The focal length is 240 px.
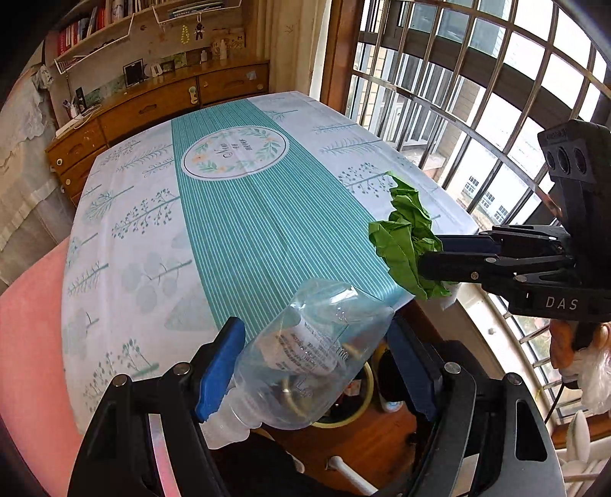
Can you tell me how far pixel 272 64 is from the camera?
0.777 meters

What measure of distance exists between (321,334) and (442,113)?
2.501ft

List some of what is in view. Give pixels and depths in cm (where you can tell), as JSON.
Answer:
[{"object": "table", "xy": [152, 229], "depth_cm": 26.4}, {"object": "crushed clear plastic bottle", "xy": [305, 356]}, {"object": "wooden sideboard", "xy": [152, 107], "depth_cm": 68.3}, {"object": "green paper", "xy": [404, 237], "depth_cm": 13.2}, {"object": "barred window", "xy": [477, 96]}]

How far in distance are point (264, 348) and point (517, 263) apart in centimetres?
13.4

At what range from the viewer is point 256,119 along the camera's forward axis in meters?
0.461

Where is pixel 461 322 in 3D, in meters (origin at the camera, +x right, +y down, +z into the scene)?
(0.495, 0.204, 0.665)

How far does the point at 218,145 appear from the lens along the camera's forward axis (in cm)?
38.7

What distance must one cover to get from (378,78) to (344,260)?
84.2cm

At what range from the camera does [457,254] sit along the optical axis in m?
0.120

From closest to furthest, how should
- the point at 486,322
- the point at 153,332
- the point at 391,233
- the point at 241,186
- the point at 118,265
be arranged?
the point at 391,233
the point at 153,332
the point at 118,265
the point at 241,186
the point at 486,322

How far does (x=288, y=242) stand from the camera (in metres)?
0.271

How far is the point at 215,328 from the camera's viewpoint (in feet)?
0.679

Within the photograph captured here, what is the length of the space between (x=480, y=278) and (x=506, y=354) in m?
0.751

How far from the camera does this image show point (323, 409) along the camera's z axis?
0.098m

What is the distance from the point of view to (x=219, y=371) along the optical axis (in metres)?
0.080

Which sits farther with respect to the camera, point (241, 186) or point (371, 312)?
point (241, 186)

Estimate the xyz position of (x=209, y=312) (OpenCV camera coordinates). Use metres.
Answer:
(-0.105, 0.050, 0.215)
